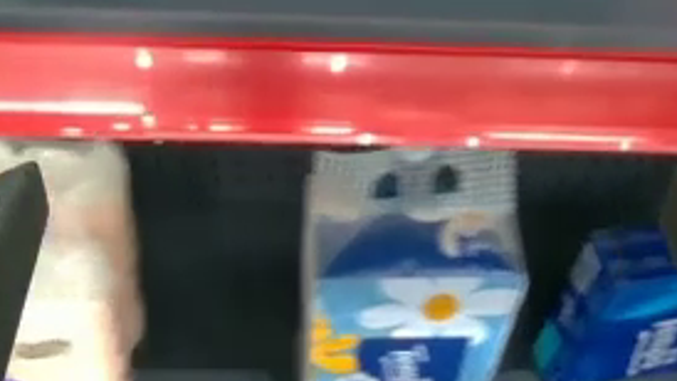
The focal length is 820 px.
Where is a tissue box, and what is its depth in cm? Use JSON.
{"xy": [416, 280], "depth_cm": 49.6}
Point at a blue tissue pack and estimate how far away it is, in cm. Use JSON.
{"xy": [623, 332], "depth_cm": 60.7}
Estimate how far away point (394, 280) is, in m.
0.49
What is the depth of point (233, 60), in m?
0.30
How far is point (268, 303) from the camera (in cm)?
71.2
